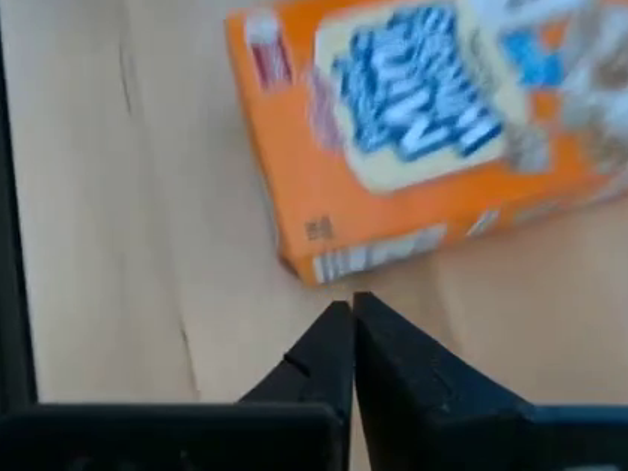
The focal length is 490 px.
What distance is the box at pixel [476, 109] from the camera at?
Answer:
The box at pixel [476, 109] sits about 12.5 cm away.
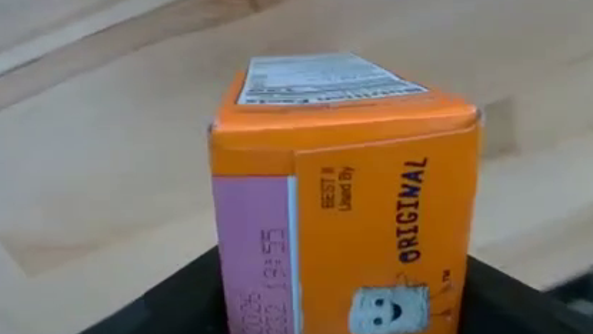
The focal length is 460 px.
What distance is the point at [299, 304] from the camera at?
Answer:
The point at [299, 304] sits about 7.5 cm away.
